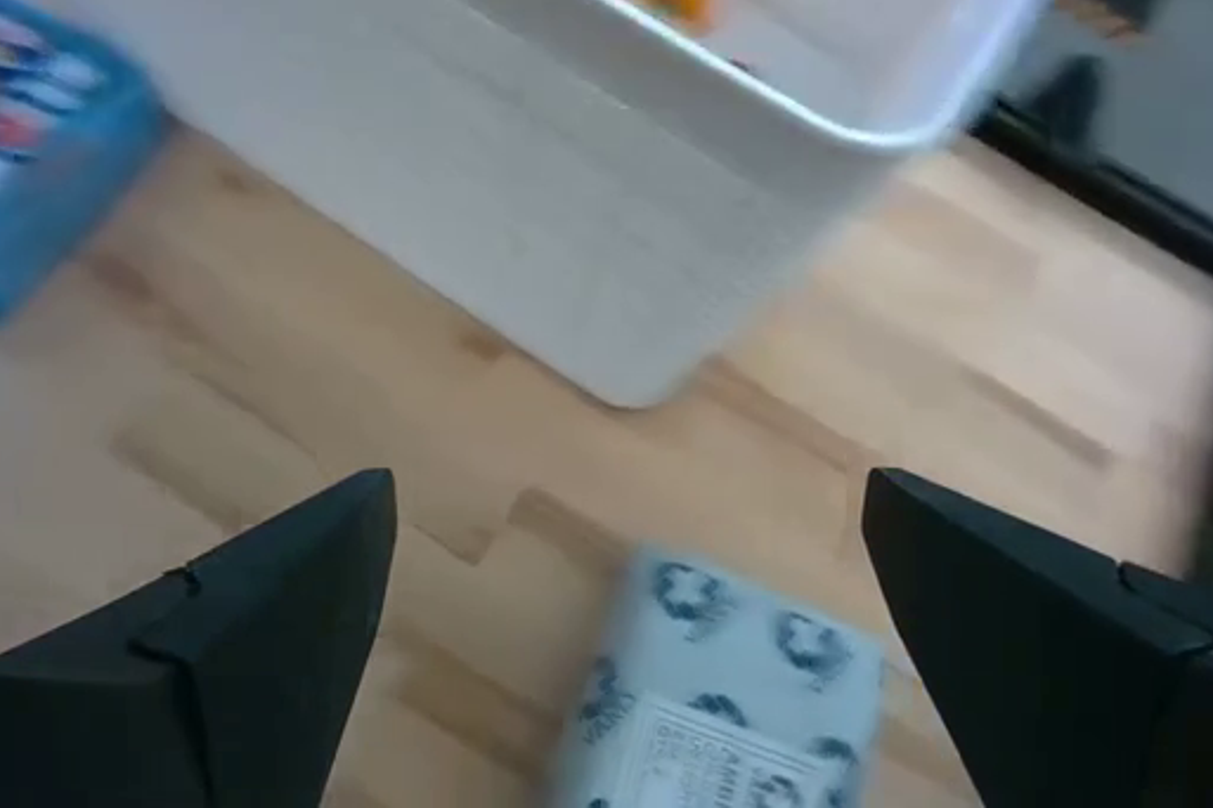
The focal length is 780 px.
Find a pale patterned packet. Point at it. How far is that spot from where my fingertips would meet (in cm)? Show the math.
Where the fingertips would meet: at (650, 514), depth ≈ 10.9 cm
Pale patterned packet: at (724, 691), depth ≈ 26.7 cm
Ahead = object depth − fingertip depth = 26.7 − 10.9 = 15.8 cm
Right of the fingertips ≈ 4.1 cm
Down from the fingertips ≈ 8.9 cm
Straight-line distance = √(ahead² + right² + down²) = √(15.8² + 4.1² + 8.9²) = 18.6 cm
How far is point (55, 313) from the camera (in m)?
0.332
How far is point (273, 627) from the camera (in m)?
0.071
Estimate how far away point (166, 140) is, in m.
0.370
